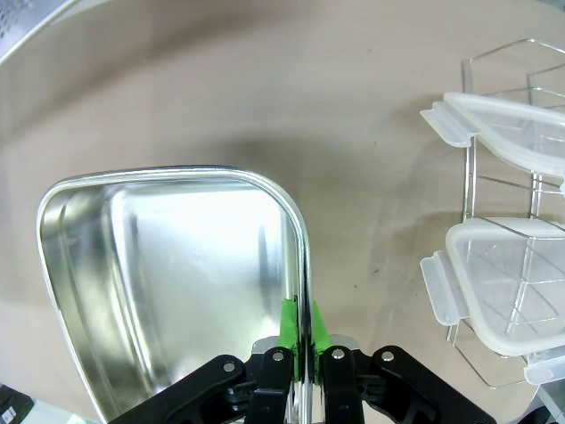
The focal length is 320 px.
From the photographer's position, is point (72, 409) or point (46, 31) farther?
point (72, 409)

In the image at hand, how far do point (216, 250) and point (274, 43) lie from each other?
19.6 cm

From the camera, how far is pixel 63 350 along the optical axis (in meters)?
0.366

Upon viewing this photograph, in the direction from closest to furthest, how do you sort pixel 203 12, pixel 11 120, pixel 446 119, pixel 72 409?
pixel 446 119, pixel 203 12, pixel 11 120, pixel 72 409

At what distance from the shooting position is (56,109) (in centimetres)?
29.2

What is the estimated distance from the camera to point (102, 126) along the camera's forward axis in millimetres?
293

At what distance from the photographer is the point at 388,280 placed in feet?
0.998

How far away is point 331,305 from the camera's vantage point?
0.315m

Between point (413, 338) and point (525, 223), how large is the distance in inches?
6.94

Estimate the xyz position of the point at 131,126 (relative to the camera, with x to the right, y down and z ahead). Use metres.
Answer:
(-0.150, -0.086, 0.292)

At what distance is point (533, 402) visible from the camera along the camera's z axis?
0.328m

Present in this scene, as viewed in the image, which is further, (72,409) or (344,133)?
(72,409)

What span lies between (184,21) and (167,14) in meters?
0.022

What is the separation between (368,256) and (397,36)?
212 millimetres

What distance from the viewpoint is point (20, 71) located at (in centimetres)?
28.3

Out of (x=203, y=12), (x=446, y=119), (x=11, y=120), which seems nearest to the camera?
(x=446, y=119)

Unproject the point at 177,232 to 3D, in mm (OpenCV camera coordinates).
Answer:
(-95, 18, 283)

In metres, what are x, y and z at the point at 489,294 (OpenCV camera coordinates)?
(0.229, 0.090, 0.298)

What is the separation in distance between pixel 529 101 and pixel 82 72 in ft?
1.563

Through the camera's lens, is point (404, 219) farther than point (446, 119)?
Yes

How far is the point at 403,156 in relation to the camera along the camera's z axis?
279 millimetres

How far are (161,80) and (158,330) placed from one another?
0.256 metres

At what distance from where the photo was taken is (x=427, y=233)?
0.292m
